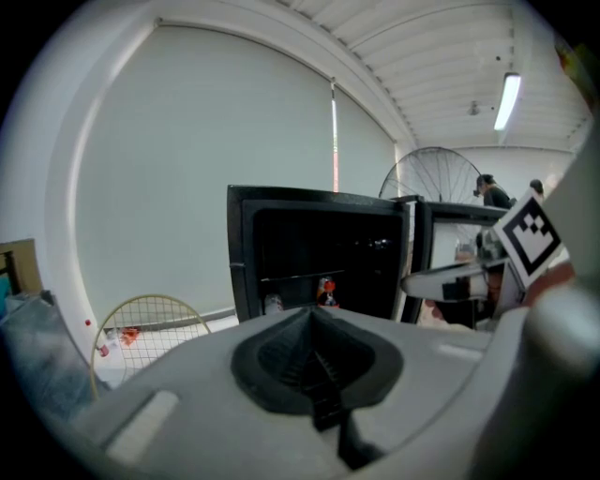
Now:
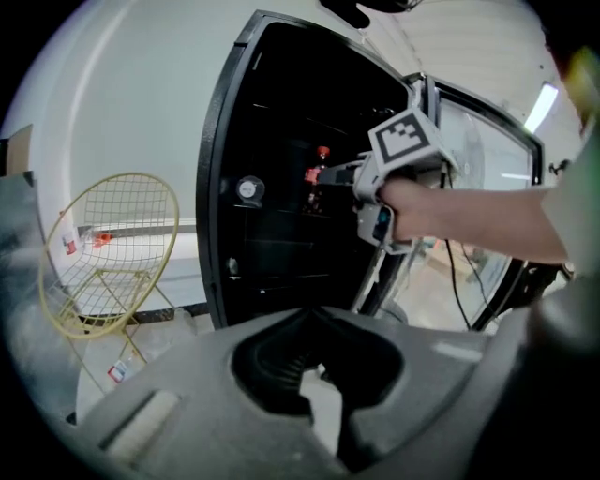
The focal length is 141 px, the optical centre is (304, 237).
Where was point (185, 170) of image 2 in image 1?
[196, 273]
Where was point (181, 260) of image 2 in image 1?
hidden
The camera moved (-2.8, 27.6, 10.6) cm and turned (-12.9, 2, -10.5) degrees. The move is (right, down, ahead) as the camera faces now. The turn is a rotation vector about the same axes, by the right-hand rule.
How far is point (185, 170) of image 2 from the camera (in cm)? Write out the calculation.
Match in image 1: (196, 273)
Lens distortion: too large to triangulate
Depth ≈ 54.7 cm
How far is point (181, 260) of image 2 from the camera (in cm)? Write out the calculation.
Match in image 1: hidden, so can't triangulate
Depth ≈ 48.7 cm
